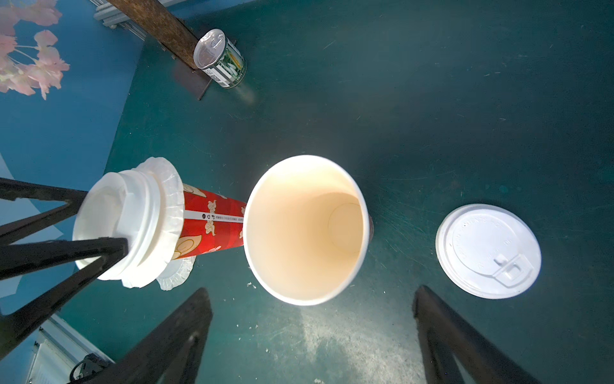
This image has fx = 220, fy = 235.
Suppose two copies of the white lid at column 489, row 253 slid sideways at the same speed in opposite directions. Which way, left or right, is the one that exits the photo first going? Right
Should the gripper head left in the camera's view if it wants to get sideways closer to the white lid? No
